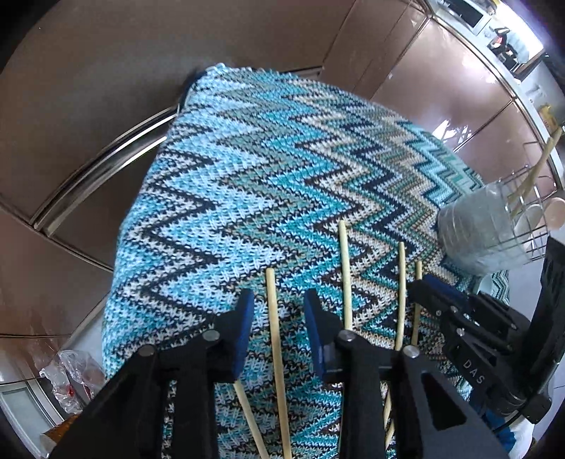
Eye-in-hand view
- Looking at this photo, what's the depth of the zigzag knitted cloth seen at [247, 177]? In centimeters, please. Round it. Number only.
= 16
- Can you tell how far the spot at [176, 149] is from the camera? In centimeters, please. Round it. Number only.
= 15
- Looking at this photo, is the spot at [263, 399] farther from the camera than the spot at [440, 278]? Reply YES or NO.
= NO
- Which is the more distant of the spot at [273, 94] and the spot at [265, 228]?
= spot at [273, 94]
- Am I right that the spot at [160, 222] is closer to the camera than the spot at [147, 89], or not? Reply YES or NO.
= YES
